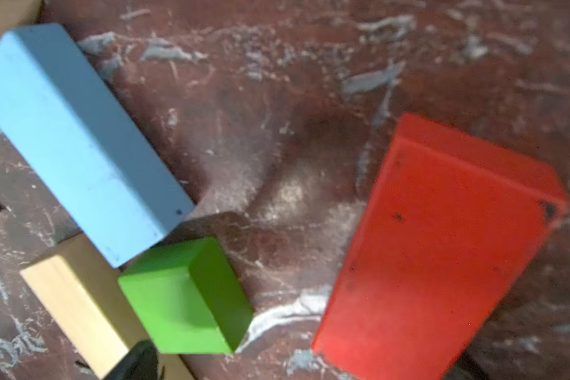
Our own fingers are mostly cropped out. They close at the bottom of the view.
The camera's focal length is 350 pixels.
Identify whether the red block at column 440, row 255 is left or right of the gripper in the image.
right
